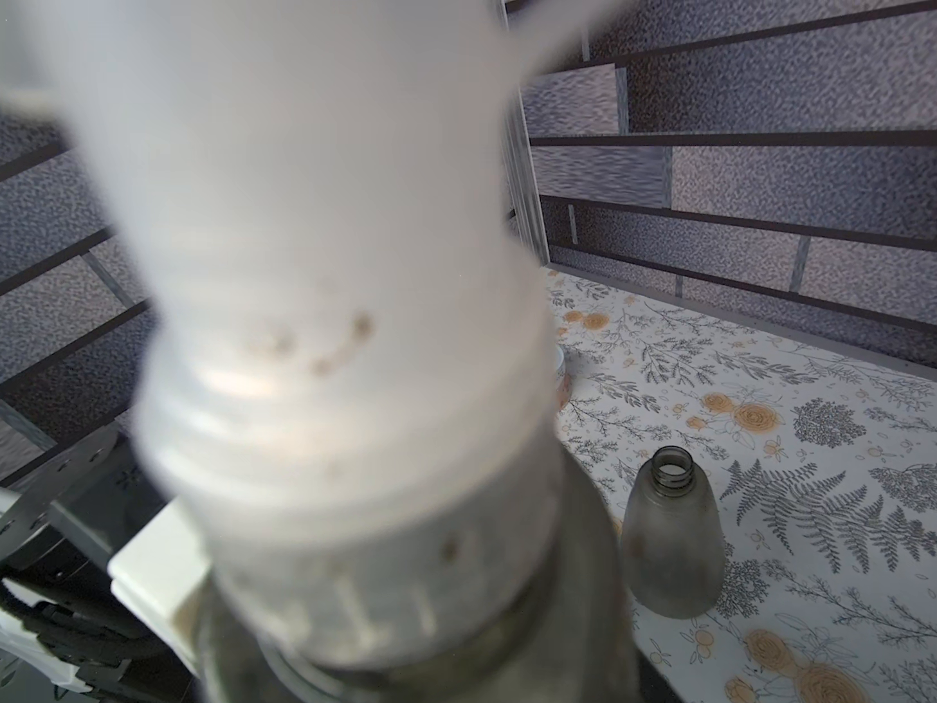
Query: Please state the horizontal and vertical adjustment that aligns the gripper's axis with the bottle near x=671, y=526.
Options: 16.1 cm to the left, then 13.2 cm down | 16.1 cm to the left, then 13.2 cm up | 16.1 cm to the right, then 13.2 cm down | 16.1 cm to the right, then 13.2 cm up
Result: 16.1 cm to the right, then 13.2 cm down
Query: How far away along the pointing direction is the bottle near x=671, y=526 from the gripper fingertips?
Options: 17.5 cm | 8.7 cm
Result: 17.5 cm
